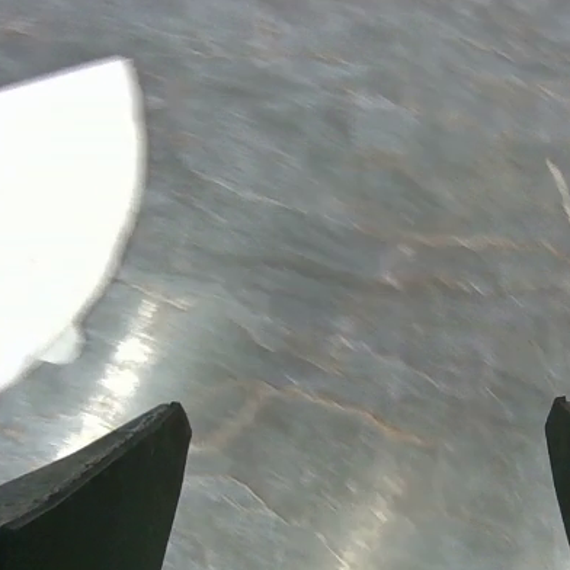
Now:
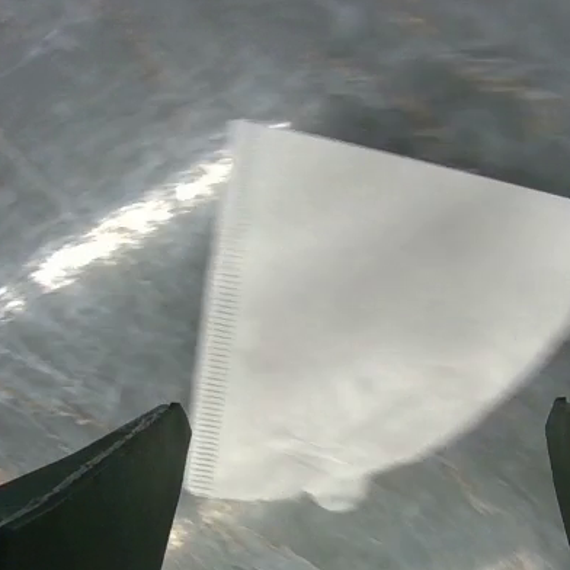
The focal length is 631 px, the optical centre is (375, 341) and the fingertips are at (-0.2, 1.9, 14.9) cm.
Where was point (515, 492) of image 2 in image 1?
[200, 280]
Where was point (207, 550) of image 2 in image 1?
[0, 450]
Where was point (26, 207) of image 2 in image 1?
out of view
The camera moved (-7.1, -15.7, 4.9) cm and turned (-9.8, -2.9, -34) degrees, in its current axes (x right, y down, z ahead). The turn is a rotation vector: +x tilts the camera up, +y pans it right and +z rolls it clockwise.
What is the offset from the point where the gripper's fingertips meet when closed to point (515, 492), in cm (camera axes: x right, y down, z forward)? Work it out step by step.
Same point in image 1: (200, 280)
Lens distortion: small
With the camera's turn undone = (200, 280) rotated by (9.8, 2.9, 34) degrees = (323, 93)
Shift in y = 93 - 492 = -399 px
Pixels from centre = 93 - 341 = -248 px
Depth = (focal length · move down - pixels from centre · move ahead) / shift = (631 · (-15.7) - (-248) · 4.9) / (-399) = (-9906.7 - (-1215.2)) / (-399) = -8691.5 / (-399) = 21.8 cm
Right of the camera = (x - centre x) · depth / focal length = (515 - 375) · 21.8 / 631 = 4.8 cm
Down from the camera = (y - centre y) · depth / focal length = (492 - 341) · 21.8 / 631 = 5.2 cm
From the fingertips = (right, down, depth) - fingertips = (4.8, 5.2, 21.8) - (-0.2, 1.9, 14.9) = (5.0, 3.3, 6.9) cm
Between the fingers? no
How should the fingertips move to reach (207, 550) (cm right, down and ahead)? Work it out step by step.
Same point in image 1: (0, 450)
Lens distortion: small
With the camera's turn undone = (0, 450) rotated by (9.8, 2.9, 34) degrees = (69, 131)
Shift in y = 131 - 550 = -419 px
Pixels from centre = 131 - 341 = -210 px
Depth = (focal length · move down - pixels from centre · move ahead) / shift = (631 · (-15.7) - (-210) · 4.9) / (-419) = (-9906.7 - (-1029)) / (-419) = -8877.7 / (-419) = 21.2 cm
Right of the camera = (x - centre x) · depth / focal length = (207 - 375) · 21.2 / 631 = -5.6 cm
Down from the camera = (y - centre y) · depth / focal length = (550 - 341) · 21.2 / 631 = 7.0 cm
From the fingertips = (right, down, depth) - fingertips = (-5.6, 7.0, 21.2) - (-0.2, 1.9, 14.9) = (-5.4, 5.1, 6.3) cm
Between the fingers? no
